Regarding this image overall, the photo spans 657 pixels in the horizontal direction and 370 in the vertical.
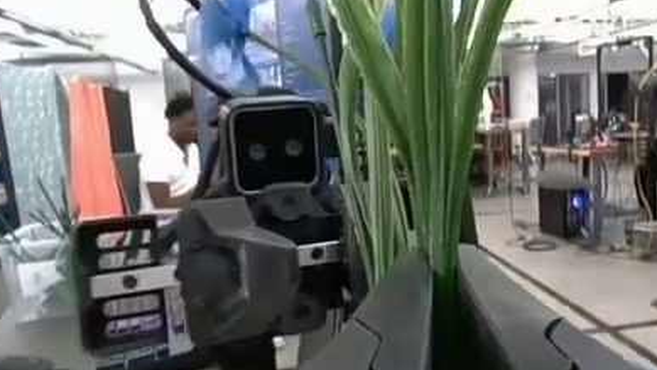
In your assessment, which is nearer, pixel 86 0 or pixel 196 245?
pixel 196 245

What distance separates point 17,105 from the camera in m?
3.72

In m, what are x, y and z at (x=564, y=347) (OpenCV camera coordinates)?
(0.029, 0.020, 0.063)

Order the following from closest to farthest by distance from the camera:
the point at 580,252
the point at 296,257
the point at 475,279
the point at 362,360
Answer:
1. the point at 362,360
2. the point at 475,279
3. the point at 296,257
4. the point at 580,252

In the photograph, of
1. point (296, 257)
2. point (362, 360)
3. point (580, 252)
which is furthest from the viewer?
point (580, 252)

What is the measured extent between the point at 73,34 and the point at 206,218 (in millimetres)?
5214

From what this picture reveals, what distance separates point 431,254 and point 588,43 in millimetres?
5745

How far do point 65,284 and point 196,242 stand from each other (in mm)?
952

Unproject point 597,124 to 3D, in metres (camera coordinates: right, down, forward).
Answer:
(2.551, -0.577, 4.939)

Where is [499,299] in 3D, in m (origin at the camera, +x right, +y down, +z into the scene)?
(0.025, 0.017, 0.079)

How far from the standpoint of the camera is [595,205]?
4601mm

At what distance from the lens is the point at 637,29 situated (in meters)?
4.93

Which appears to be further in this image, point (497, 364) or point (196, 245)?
point (196, 245)

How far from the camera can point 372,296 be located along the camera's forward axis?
8.1 cm

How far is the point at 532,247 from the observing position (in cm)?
464.4

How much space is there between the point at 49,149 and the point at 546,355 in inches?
163.42

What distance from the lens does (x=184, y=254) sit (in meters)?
0.24

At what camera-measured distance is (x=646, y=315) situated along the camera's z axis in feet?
10.16

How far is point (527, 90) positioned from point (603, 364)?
224.74 inches

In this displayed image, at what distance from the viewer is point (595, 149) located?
465.0cm

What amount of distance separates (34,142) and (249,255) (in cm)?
401.1

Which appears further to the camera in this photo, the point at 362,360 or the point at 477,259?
the point at 477,259

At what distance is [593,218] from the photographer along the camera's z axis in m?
4.59
